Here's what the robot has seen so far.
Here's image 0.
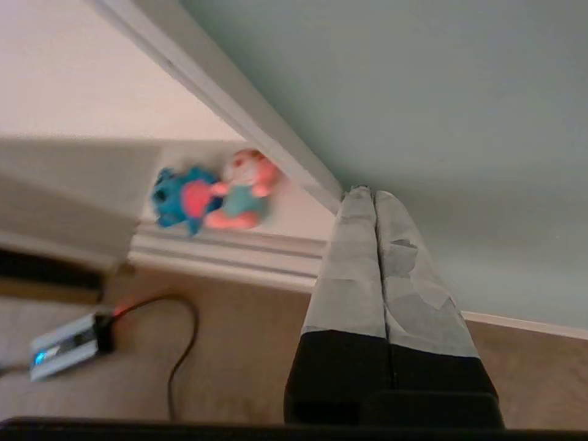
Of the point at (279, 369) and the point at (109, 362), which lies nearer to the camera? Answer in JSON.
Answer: {"estimate": "point at (279, 369)"}
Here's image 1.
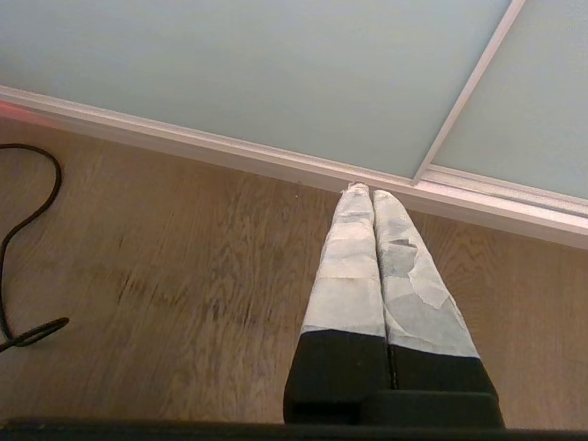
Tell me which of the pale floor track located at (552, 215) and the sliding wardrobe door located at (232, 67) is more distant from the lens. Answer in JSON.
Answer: {"estimate": "pale floor track"}
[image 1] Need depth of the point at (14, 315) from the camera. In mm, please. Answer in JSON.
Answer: {"estimate_mm": 717}
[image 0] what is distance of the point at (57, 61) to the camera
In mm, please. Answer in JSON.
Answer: {"estimate_mm": 513}
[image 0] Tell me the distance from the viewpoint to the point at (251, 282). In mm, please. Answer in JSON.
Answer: {"estimate_mm": 953}
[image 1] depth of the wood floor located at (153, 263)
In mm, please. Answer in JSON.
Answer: {"estimate_mm": 752}
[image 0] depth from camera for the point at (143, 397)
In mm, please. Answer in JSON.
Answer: {"estimate_mm": 970}
